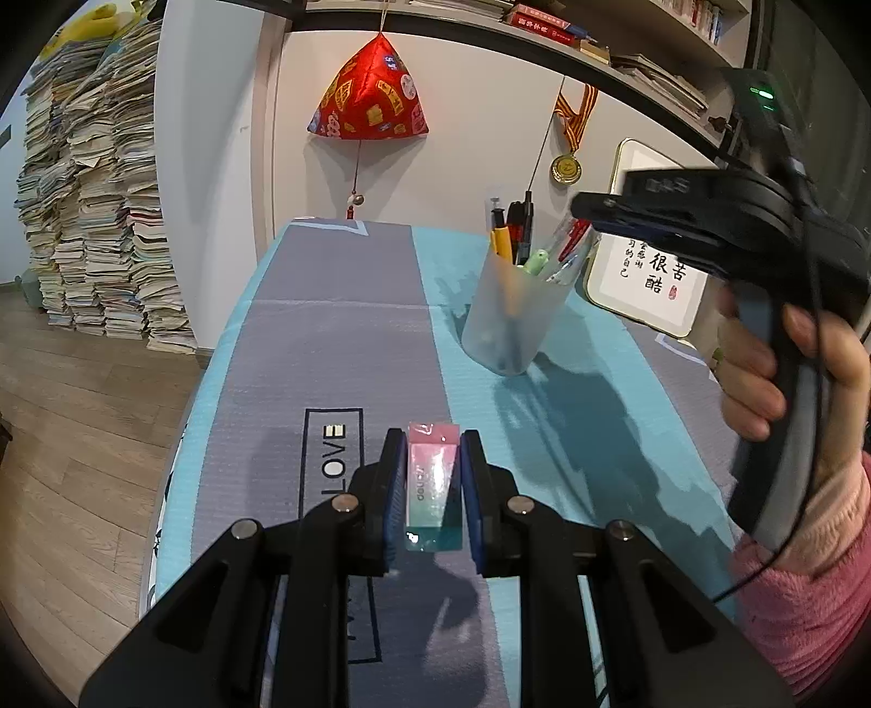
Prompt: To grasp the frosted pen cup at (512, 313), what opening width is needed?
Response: About 2.5in across.

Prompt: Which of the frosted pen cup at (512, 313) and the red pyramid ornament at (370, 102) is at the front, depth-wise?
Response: The frosted pen cup is in front.

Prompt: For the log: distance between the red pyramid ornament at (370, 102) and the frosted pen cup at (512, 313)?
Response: It comes to 14.2in.

